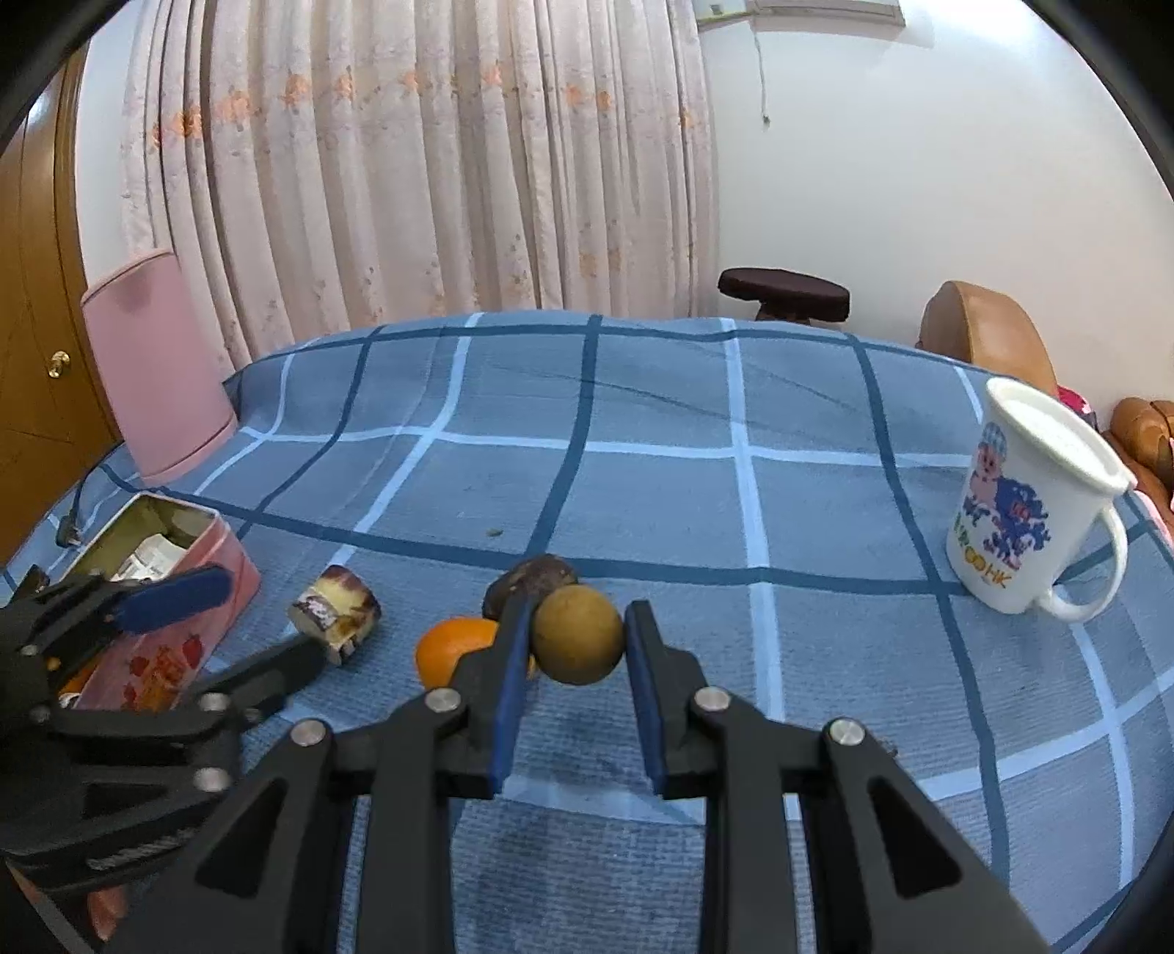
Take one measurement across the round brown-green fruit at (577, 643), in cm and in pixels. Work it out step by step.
Physical size ≈ 2.7 cm
Opposite edges: (577, 584), (577, 684)
Size in the image = 684 - 584 = 100 px
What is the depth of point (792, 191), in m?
1.70
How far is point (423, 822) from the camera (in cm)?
4.9
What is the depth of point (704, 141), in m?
1.66
